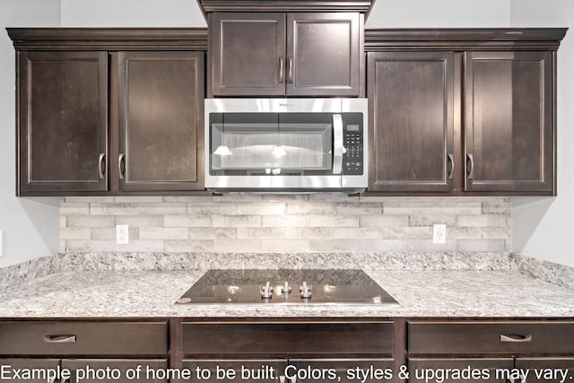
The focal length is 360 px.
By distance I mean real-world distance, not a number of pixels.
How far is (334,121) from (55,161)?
1455mm

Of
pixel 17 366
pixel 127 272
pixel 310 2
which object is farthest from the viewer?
pixel 127 272

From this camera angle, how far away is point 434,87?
1.90m

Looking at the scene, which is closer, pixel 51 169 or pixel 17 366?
pixel 17 366

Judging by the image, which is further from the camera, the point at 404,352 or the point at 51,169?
the point at 51,169

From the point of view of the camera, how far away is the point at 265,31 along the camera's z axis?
181 cm

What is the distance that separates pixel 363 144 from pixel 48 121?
5.32 feet

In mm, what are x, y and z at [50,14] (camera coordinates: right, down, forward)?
(-1384, -1035, 2135)

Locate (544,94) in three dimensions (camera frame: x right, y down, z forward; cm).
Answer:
(134, -50, 190)

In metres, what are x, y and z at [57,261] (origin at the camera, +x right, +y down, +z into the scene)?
(-1.36, 0.42, 2.17)

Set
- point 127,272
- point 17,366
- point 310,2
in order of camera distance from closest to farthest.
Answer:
1. point 17,366
2. point 310,2
3. point 127,272

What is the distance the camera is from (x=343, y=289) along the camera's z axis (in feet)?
5.83

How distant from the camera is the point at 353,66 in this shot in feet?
5.93

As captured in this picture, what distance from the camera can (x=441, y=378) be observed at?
1.52m

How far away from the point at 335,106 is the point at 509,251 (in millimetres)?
1439

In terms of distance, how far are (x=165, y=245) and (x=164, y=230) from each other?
9 cm

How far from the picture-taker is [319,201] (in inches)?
87.7

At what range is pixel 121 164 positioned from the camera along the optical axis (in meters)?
1.90

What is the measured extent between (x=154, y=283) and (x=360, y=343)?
107 cm

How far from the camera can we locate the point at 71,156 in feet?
6.23

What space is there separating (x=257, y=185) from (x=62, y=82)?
1.16 m

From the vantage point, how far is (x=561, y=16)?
1.89 m

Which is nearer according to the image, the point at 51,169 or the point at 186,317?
the point at 186,317
